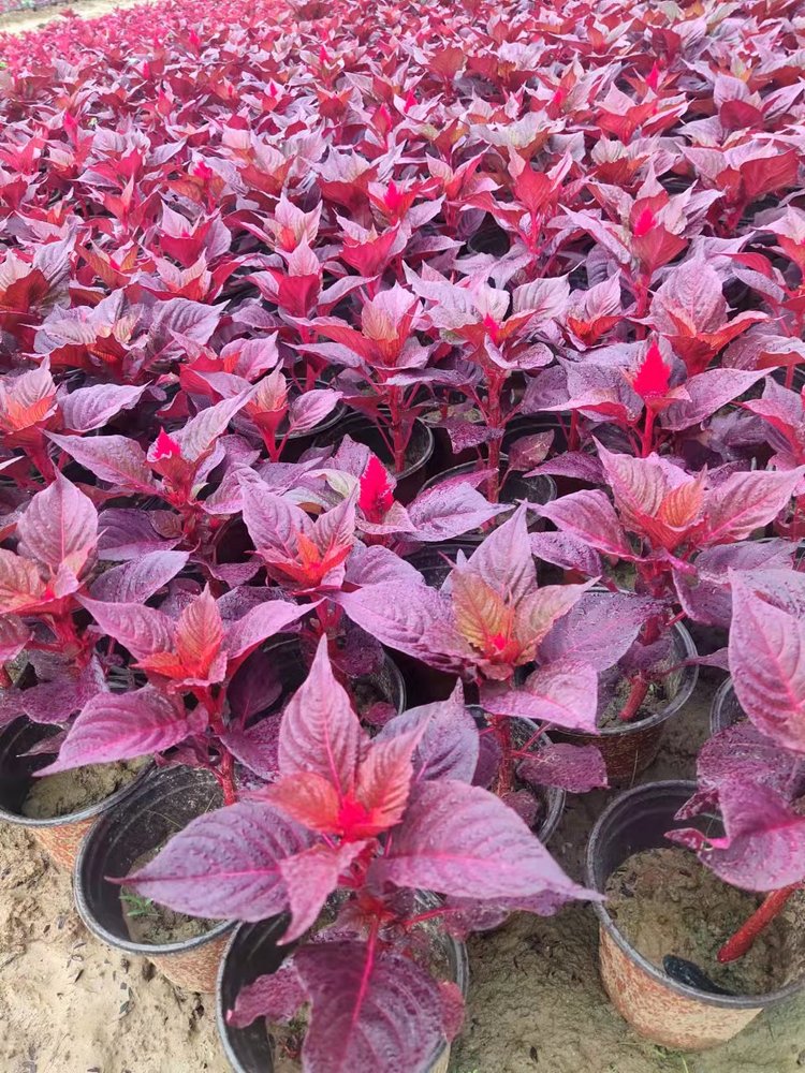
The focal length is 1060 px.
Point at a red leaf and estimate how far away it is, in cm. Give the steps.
Pixel: (121, 729)
Edges: (37, 773), (184, 709)
Size in pixels = √((184 - 37)² + (773 - 709)²) = 160 px
True size ≈ 9.5 cm
Distance from the camera = focal length · true size / size in pixels = 1060 · 9.5 / 160 = 62.9 cm
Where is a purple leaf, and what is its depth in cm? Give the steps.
Pixel: (468, 853)
Edges: (397, 829), (584, 894)
Size in pixels = √((584 - 397)² + (894 - 829)²) = 198 px
True size ≈ 10.0 cm
Distance from the camera = focal length · true size / size in pixels = 1060 · 10.0 / 198 = 53.5 cm
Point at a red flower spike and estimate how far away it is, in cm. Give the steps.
Pixel: (376, 491)
Edges: (375, 520), (376, 455)
Size in pixels = √((376 - 375)² + (520 - 455)²) = 65 px
True size ≈ 4.6 cm
Distance from the camera = focal length · true size / size in pixels = 1060 · 4.6 / 65 = 75.0 cm
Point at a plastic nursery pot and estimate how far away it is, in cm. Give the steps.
Pixel: (121, 855)
Edges: (143, 780), (171, 982)
Size in pixels = √((171 - 143)² + (982 - 780)²) = 204 px
True size ≈ 15.3 cm
Distance from the camera = focal length · true size / size in pixels = 1060 · 15.3 / 204 = 79.5 cm
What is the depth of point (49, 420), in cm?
82.8
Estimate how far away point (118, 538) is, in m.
0.789
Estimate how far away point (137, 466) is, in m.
0.783
